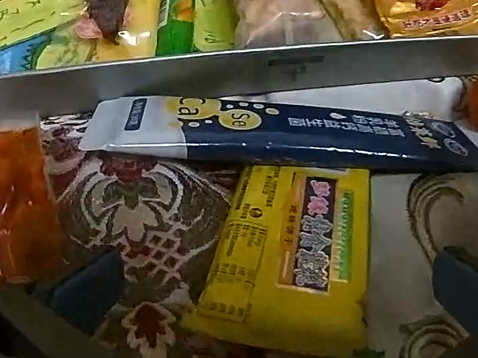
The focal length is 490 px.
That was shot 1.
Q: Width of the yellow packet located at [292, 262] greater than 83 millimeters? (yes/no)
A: No.
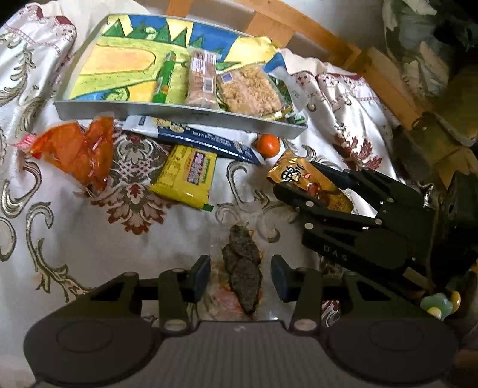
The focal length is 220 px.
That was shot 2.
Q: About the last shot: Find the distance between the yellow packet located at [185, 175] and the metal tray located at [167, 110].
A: About 91 millimeters.
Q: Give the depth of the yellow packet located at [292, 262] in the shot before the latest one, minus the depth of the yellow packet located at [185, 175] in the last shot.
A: -57 millimeters.
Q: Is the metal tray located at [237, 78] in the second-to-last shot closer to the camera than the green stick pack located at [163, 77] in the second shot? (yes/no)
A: Yes.
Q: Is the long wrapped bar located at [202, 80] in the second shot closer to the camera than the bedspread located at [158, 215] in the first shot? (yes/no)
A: No.
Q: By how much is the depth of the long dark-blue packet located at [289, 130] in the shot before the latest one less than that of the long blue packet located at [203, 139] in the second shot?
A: 53 millimeters.
